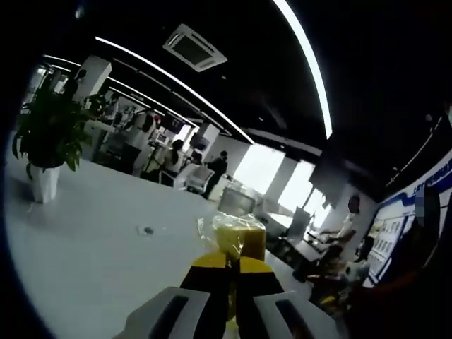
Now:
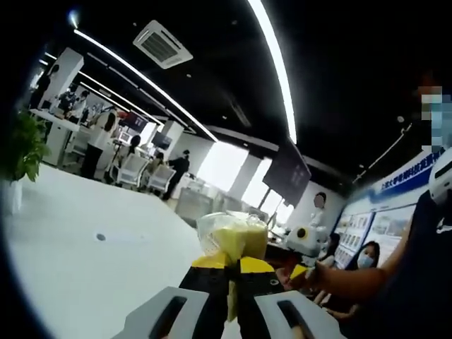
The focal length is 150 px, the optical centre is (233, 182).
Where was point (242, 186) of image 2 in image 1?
[279, 188]
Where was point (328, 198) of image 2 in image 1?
[362, 202]
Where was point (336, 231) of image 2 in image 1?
[369, 236]
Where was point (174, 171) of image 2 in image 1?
[212, 172]
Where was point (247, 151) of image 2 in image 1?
[283, 153]
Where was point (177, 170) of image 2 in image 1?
[216, 171]
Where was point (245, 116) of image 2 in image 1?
[282, 118]
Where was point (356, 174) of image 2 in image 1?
[389, 177]
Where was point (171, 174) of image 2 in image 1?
[209, 174]
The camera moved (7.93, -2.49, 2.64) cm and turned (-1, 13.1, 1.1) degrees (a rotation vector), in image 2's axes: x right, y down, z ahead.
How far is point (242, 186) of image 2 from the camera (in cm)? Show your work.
In image 1: (279, 188)
Lens distortion: small
Without the rotation = (279, 188) rotated by (1, -13.1, -1.1) degrees = (243, 185)
Disparity in x = 243 - 242 = 1 px, too small to triangulate
Estimated depth ≈ 453.6 cm
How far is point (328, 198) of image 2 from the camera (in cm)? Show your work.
In image 1: (362, 202)
Lens distortion: too large to triangulate
Estimated depth ≈ 336.9 cm
